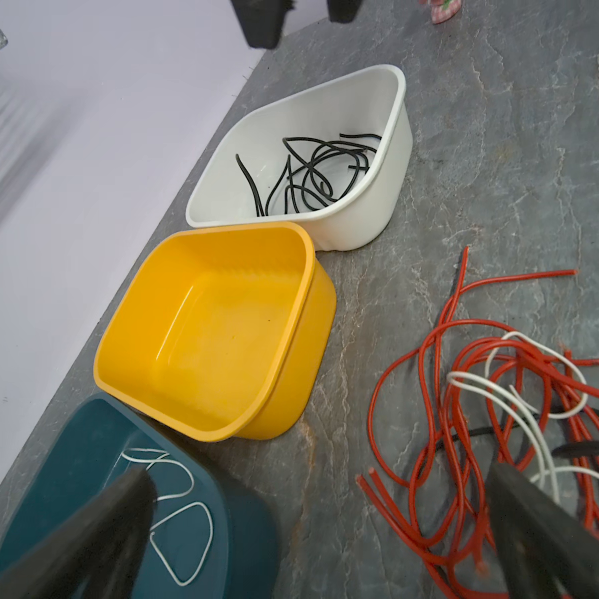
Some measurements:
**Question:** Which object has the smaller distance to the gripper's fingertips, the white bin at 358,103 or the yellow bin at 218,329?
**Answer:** The yellow bin

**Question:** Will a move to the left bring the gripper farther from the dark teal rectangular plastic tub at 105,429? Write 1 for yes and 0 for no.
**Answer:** 0

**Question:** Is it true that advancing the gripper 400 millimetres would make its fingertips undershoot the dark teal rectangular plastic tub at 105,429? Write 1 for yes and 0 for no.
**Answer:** 0

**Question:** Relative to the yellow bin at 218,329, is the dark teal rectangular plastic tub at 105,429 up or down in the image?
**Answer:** Down

